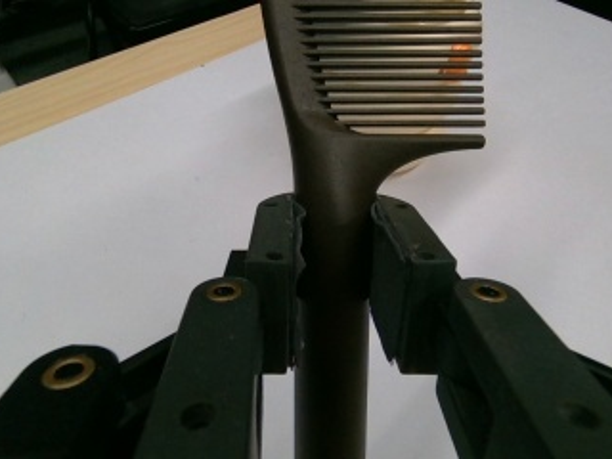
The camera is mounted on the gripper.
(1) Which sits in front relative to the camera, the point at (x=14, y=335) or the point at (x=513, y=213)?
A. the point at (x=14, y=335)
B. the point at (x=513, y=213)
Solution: A
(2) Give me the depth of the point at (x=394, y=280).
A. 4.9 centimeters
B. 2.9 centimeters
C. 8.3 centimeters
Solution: C
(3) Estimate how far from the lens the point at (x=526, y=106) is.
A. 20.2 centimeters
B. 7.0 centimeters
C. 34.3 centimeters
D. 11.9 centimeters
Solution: C
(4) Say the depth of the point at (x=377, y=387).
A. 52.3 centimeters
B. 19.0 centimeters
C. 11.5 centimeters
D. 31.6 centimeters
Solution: B
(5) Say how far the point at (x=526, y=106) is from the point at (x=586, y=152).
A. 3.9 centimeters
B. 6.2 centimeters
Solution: B
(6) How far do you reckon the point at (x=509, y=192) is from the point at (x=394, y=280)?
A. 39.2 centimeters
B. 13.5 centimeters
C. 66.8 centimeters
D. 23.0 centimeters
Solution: D
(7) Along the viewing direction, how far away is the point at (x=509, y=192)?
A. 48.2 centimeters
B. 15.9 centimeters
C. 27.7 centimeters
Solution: C
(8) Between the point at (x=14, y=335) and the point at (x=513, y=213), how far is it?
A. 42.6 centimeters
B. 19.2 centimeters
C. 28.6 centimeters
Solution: C
